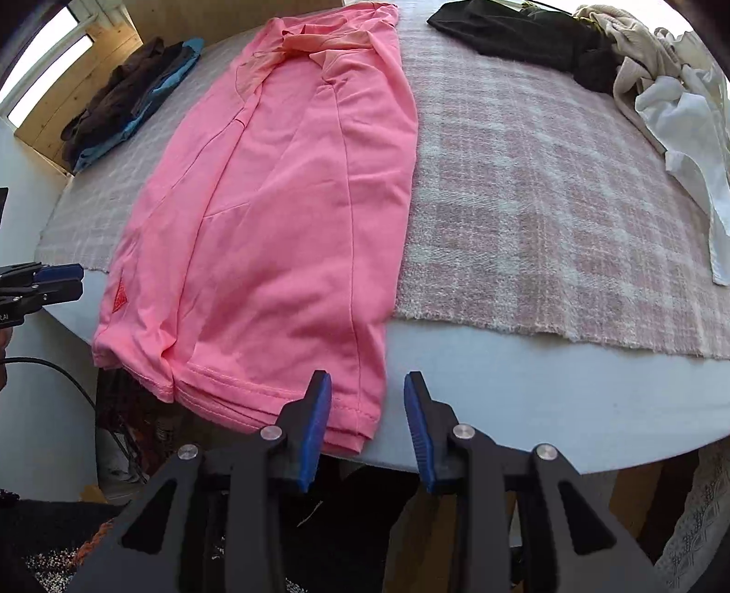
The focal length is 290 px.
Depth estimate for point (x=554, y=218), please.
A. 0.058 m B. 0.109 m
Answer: B
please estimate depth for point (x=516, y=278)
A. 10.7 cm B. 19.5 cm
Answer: A
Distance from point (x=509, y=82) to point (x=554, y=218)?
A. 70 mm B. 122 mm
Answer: B
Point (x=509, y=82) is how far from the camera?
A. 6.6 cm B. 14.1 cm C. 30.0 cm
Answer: B
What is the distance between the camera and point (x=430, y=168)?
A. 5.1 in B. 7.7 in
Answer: A
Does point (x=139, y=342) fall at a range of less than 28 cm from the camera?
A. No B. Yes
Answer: B
